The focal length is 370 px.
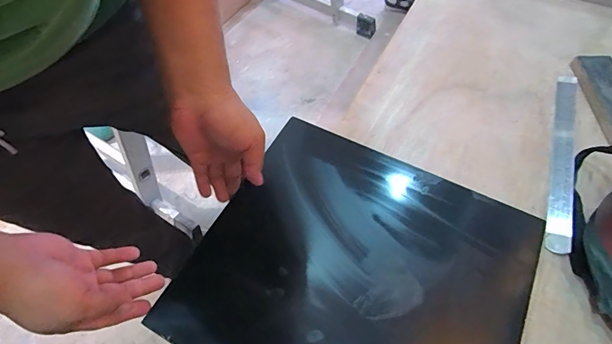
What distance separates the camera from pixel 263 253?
0.457 metres

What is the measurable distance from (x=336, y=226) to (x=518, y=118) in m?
0.362

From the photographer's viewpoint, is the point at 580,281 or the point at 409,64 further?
the point at 409,64

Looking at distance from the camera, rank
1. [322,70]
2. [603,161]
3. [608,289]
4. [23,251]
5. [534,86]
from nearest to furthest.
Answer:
[23,251]
[608,289]
[603,161]
[534,86]
[322,70]

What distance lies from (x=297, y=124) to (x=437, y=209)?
23.4cm

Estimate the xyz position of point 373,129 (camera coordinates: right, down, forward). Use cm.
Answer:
(10.7, -6.7, 58.2)

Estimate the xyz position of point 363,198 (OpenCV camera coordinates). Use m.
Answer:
(0.076, 0.035, 0.490)

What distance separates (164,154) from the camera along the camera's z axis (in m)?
1.203

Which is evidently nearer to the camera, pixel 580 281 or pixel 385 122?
pixel 580 281

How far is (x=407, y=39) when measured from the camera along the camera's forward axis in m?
0.693

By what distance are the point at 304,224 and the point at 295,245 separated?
1.17 inches

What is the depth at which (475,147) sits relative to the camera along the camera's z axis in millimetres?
557

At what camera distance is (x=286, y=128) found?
21.76 inches

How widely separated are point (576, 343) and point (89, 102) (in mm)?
605

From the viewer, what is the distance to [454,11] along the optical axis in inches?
29.99

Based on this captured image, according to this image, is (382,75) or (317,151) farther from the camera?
(382,75)

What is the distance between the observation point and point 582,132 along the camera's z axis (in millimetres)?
561

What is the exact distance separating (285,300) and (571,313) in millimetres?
329

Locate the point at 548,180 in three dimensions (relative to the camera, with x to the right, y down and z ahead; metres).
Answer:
(0.342, 0.012, 0.519)

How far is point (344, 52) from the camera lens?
1472 millimetres

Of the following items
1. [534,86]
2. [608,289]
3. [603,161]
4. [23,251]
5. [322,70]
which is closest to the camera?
[23,251]

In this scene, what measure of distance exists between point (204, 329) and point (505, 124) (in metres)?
0.530

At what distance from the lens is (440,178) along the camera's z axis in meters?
0.507
